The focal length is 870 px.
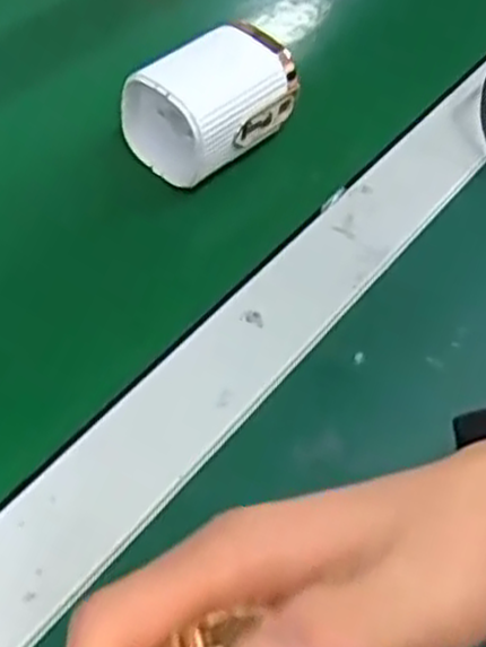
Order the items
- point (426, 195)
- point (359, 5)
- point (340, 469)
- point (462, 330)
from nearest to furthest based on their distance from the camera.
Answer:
point (340, 469), point (462, 330), point (426, 195), point (359, 5)

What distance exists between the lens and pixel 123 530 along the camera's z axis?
315 mm

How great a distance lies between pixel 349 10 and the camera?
809mm

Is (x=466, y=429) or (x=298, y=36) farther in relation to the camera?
(x=298, y=36)

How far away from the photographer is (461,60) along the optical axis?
0.799 m

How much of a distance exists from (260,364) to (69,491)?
0.300 ft

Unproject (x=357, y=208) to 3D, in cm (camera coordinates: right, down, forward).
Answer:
(5.6, -5.6, 41.9)

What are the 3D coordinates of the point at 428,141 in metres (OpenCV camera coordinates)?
(0.097, -0.094, 0.448)

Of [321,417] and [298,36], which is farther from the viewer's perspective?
[298,36]

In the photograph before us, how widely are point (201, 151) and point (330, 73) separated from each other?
1.742 feet

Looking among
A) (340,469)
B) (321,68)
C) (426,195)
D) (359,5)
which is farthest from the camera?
(321,68)

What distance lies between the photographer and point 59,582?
0.301 metres

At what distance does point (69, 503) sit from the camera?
317mm

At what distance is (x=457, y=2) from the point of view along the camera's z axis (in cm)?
74.1

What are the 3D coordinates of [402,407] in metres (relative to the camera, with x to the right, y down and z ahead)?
(0.064, 0.033, 0.360)

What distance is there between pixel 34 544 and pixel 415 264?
20.2 centimetres

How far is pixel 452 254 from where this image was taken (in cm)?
40.3

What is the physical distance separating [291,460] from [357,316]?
7.3 centimetres

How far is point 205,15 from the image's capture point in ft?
2.694

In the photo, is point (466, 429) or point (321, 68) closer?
point (466, 429)

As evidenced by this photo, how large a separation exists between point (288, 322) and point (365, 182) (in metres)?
0.098

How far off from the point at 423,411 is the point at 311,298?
6.7cm

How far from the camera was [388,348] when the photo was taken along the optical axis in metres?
0.373
